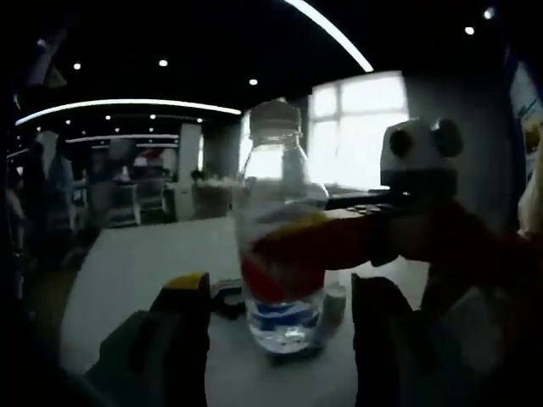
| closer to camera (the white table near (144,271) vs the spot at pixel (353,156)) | The white table near (144,271) |
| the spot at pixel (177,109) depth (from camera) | 397 centimetres |
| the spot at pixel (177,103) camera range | 303 centimetres |
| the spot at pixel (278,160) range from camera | 10 centimetres |
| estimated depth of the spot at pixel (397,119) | 179 centimetres |
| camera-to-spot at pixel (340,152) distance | 251 centimetres |
